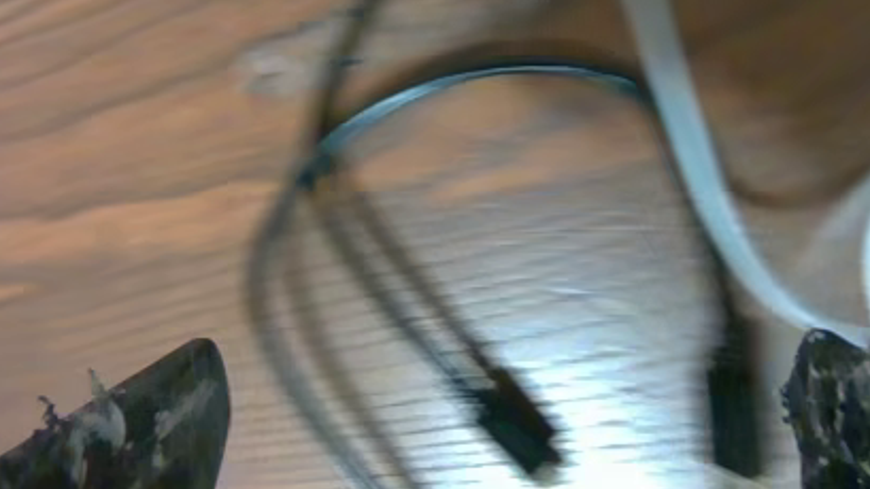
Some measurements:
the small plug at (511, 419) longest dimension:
2.4 centimetres
